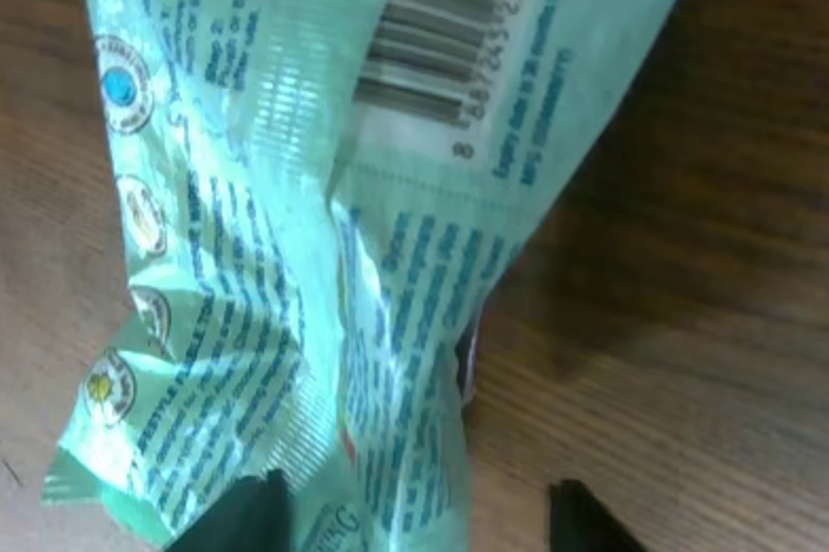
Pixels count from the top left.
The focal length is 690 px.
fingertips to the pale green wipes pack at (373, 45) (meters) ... 0.06
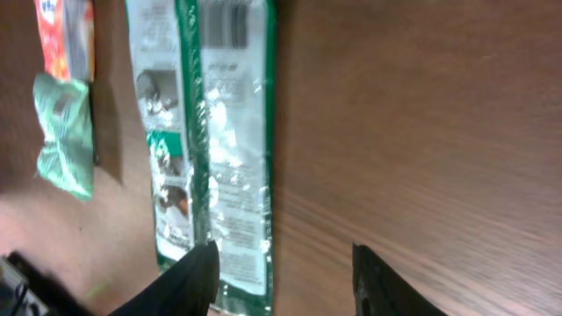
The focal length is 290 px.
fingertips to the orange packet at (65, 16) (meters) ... 0.28
